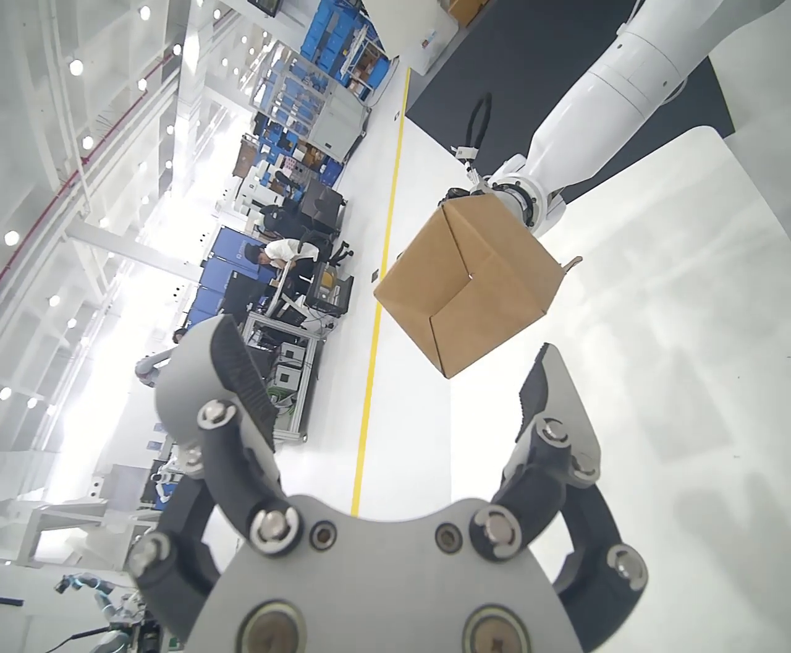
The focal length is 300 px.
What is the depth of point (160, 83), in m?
7.19
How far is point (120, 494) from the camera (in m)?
6.08
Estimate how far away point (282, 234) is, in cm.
373.9
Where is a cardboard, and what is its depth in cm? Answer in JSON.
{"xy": [473, 279], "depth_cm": 17.5}
